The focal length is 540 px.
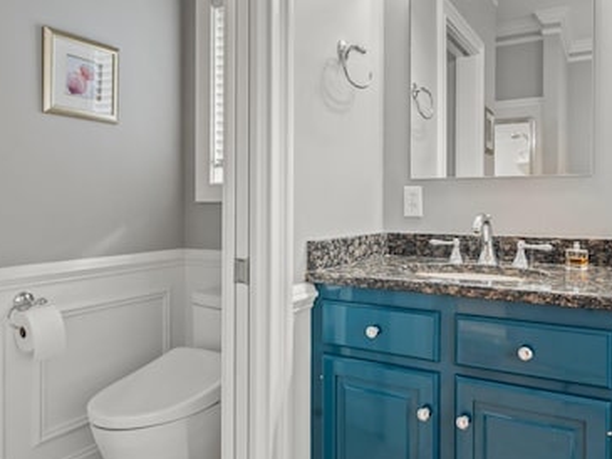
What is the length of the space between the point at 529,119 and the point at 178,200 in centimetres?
167

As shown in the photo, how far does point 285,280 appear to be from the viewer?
152 cm

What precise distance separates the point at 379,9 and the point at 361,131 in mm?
525

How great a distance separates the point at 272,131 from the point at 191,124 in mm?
1329

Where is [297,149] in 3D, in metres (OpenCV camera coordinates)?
(-0.02, -0.24, 1.59)

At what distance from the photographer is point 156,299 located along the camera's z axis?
2.59 metres

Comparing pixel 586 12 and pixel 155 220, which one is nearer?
pixel 586 12

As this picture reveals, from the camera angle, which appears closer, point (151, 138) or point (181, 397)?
point (181, 397)

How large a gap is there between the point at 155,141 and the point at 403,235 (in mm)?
1267

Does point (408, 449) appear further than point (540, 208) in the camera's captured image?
No

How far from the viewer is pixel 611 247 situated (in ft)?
5.53

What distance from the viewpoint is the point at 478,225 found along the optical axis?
1.80m

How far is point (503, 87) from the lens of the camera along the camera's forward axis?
6.16 ft

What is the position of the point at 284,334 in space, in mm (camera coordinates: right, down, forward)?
(-58, 292, 1533)

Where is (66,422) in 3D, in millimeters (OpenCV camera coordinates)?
(-936, 756, 2212)

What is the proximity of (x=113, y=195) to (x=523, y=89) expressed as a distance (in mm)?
1721

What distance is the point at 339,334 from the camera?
5.24 ft

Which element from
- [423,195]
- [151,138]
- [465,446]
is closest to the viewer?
[465,446]

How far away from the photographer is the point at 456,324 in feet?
4.61

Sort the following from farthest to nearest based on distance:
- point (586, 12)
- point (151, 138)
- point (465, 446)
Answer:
1. point (151, 138)
2. point (586, 12)
3. point (465, 446)

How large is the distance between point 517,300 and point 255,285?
67cm

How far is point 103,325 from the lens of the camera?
235cm

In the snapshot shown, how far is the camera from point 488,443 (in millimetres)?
1374
